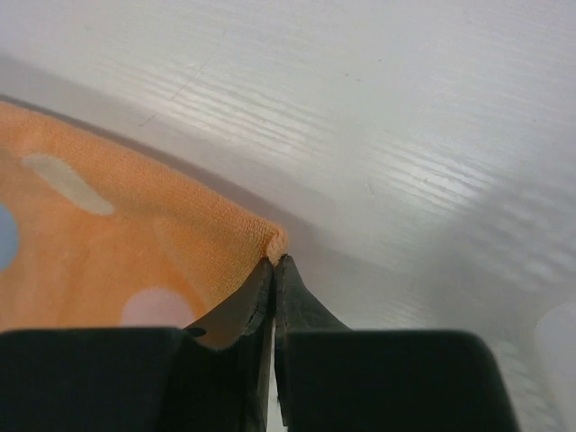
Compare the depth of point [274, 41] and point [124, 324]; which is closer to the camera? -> point [274, 41]
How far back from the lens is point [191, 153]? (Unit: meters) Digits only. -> 0.179
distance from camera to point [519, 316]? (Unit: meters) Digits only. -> 0.165
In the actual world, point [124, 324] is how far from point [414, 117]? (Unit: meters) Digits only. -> 0.182
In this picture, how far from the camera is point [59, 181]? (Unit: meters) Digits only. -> 0.177
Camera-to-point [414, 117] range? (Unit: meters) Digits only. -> 0.159
